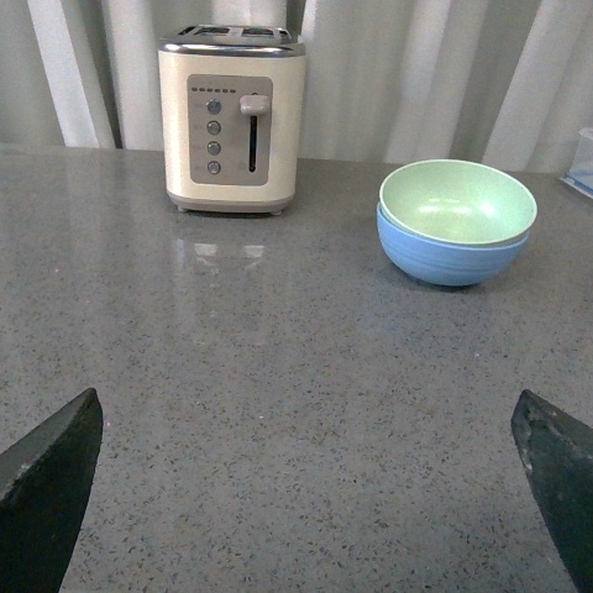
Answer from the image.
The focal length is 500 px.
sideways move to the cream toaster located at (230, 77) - left: 3 cm
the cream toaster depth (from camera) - 48 cm
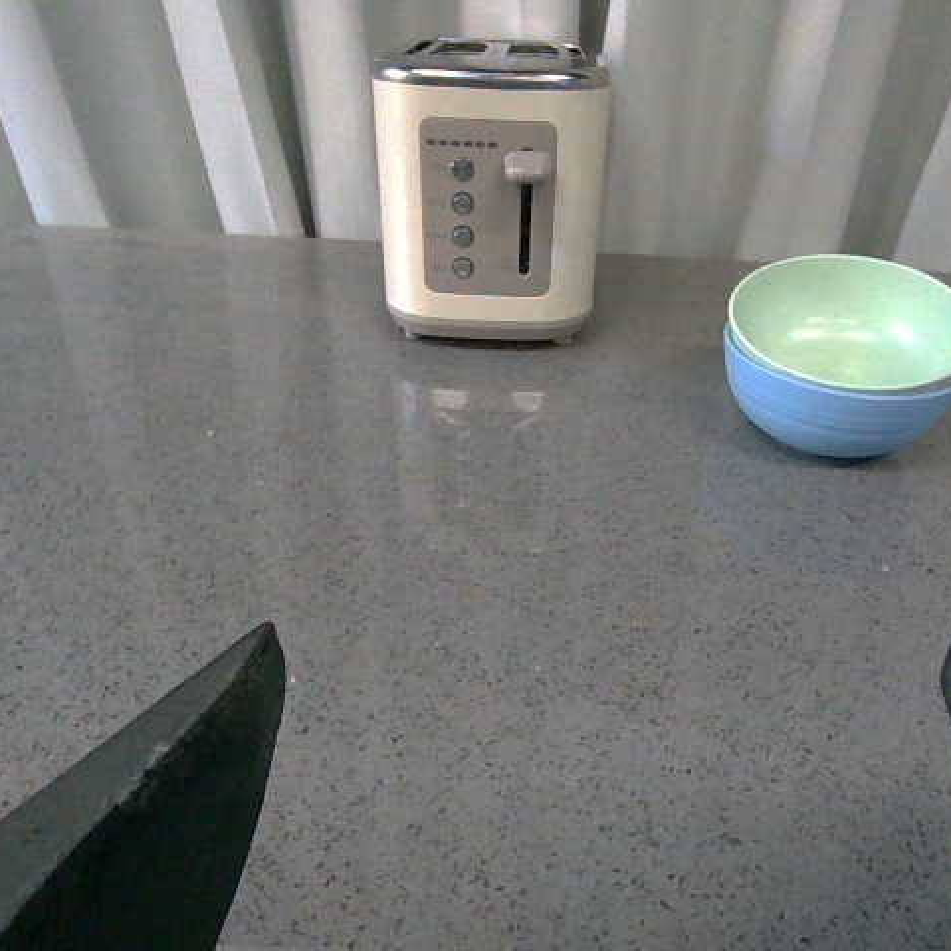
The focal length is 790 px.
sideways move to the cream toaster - left: 3 cm
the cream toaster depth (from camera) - 48 cm
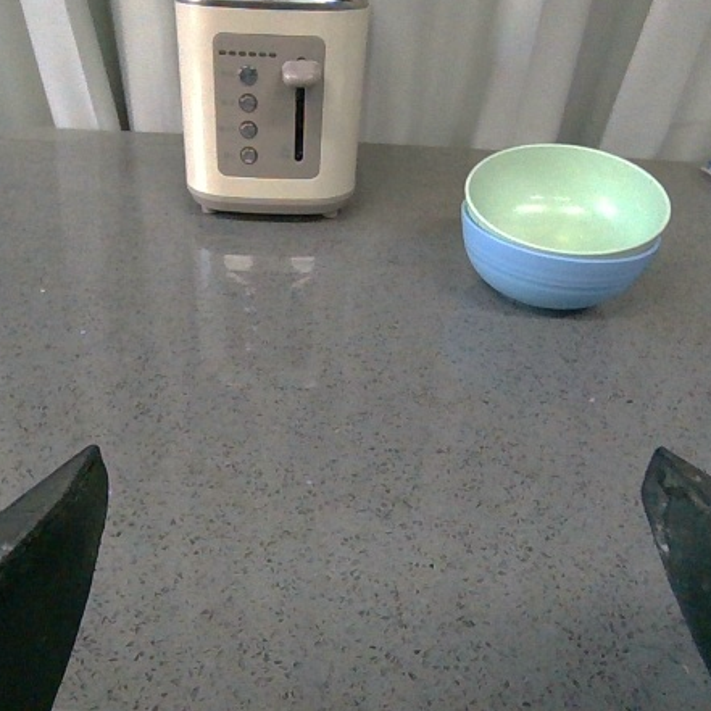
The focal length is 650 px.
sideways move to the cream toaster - left: 4 cm
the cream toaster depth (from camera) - 48 cm
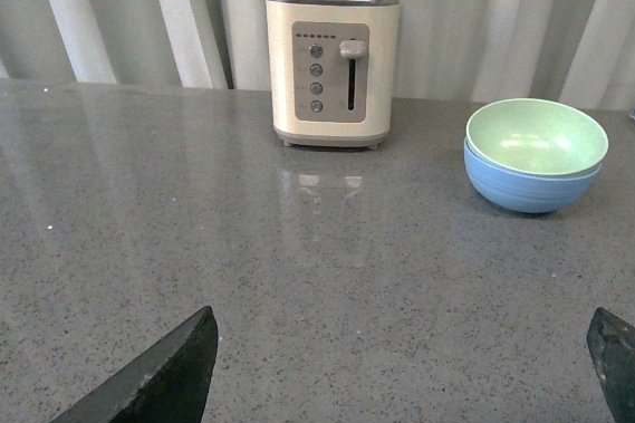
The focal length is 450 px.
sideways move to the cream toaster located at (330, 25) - left: 4 cm
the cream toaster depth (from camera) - 48 cm
